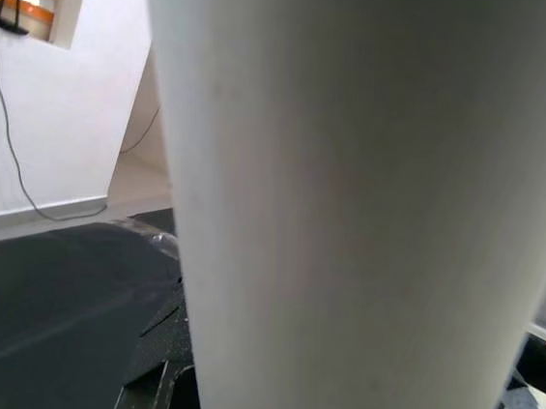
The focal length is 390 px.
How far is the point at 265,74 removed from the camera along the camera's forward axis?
0.133 ft

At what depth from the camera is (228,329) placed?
0.177ft

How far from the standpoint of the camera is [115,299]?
43.3 cm

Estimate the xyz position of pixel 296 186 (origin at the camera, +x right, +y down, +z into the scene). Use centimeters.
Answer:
(0.3, -0.2, 4.4)

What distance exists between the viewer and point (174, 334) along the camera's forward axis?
2.86 inches

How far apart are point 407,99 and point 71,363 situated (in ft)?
1.225

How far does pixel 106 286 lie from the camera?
0.447 meters

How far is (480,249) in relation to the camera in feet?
0.148

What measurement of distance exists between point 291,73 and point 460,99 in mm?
17

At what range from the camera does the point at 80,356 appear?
0.340 m

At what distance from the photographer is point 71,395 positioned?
30.1cm

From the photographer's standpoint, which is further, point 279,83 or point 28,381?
point 28,381

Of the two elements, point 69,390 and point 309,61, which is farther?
point 69,390

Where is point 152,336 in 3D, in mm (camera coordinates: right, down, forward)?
(-23, 25, 74)

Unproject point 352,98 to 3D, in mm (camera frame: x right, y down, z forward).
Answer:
(8, -11, 40)

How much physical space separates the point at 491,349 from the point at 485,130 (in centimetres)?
3.1

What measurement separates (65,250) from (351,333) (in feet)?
1.673

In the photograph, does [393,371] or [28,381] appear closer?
[393,371]

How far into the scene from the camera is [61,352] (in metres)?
0.336
